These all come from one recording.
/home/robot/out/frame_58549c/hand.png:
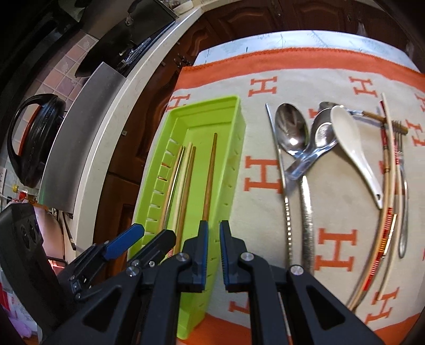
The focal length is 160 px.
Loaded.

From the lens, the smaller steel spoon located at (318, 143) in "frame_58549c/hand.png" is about 15 cm away.
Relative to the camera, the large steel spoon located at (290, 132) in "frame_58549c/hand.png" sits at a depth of 16 cm.
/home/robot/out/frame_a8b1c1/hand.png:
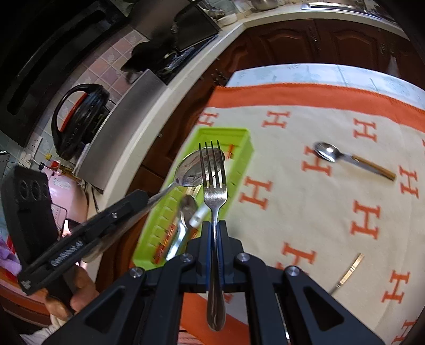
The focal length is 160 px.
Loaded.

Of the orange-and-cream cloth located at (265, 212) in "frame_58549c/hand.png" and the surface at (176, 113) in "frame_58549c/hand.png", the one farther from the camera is the surface at (176, 113) in "frame_58549c/hand.png".
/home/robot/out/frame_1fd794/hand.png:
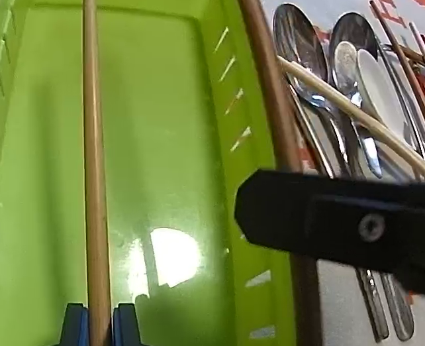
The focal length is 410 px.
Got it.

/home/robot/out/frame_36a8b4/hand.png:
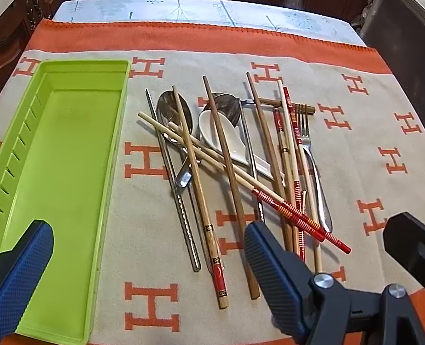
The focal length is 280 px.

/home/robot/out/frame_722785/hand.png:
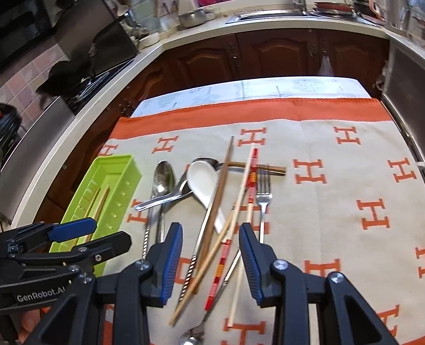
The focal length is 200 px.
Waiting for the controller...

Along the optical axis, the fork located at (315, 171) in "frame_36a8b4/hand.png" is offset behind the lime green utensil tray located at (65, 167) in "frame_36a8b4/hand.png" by 5 cm.
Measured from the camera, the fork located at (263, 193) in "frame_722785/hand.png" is 25 cm away.
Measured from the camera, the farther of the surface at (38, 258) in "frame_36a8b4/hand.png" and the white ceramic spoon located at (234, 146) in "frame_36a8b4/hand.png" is the white ceramic spoon located at (234, 146) in "frame_36a8b4/hand.png".
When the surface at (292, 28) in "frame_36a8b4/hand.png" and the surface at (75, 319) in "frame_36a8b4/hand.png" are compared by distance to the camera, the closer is the surface at (75, 319) in "frame_36a8b4/hand.png".
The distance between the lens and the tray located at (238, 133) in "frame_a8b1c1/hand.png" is 26 cm.
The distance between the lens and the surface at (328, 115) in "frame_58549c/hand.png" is 15 cm.
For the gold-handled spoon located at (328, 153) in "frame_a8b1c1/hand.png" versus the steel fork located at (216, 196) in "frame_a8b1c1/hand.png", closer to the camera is the steel fork.
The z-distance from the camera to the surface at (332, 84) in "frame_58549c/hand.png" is 16 cm.
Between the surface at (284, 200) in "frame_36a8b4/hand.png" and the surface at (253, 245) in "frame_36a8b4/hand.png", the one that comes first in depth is the surface at (253, 245) in "frame_36a8b4/hand.png".
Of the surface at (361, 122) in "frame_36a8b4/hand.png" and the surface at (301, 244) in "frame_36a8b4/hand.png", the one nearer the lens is the surface at (301, 244) in "frame_36a8b4/hand.png".
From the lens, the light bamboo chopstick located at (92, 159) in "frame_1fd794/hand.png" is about 12 cm away.
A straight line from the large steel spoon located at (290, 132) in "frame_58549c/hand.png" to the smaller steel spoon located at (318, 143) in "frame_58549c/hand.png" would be 4 cm long.
